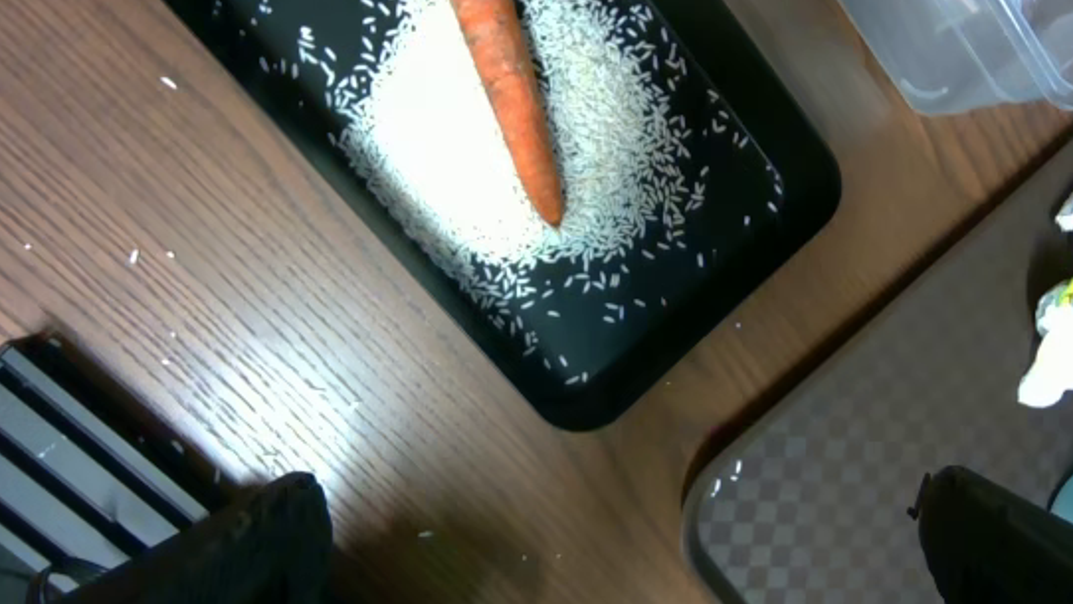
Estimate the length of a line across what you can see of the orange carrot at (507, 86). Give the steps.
Actual span ≈ 2.2 cm
Edge pixels: (487, 94), (534, 76)
Span in pixels = √((534 - 487)² + (94 - 76)²) = 50 px
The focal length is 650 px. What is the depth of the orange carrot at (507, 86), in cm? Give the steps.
Distance = focal length · actual span / span in pixels = 650 · 2.2 / 50 = 28.6 cm
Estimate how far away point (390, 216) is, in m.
0.300
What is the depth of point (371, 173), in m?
0.296
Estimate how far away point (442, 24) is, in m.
0.300
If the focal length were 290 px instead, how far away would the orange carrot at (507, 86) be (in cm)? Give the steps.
Distance = focal length · actual span / span in pixels = 290 · 2.2 / 50 = 12.8 cm
